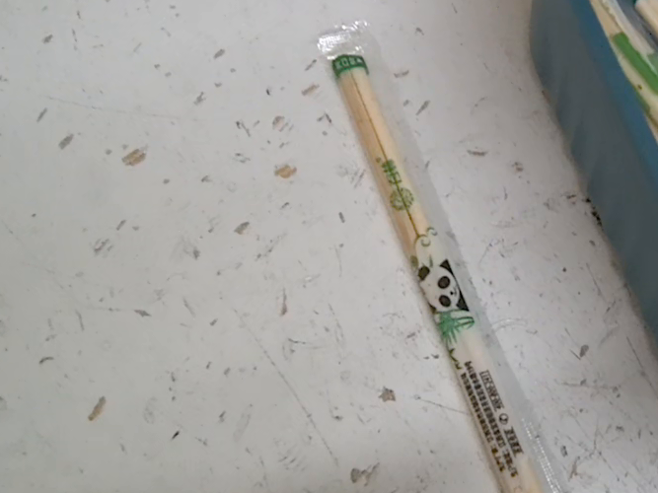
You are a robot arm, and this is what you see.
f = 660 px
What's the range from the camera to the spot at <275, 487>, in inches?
Somewhere near 8 inches.
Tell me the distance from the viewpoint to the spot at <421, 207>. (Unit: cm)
Approximately 23 centimeters.
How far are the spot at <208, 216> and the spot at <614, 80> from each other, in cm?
13 centimeters or so.
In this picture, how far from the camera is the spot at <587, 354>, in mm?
Estimated at 203 millimeters.
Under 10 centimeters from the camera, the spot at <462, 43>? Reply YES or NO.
NO
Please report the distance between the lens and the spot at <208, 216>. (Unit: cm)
24 centimeters, roughly.
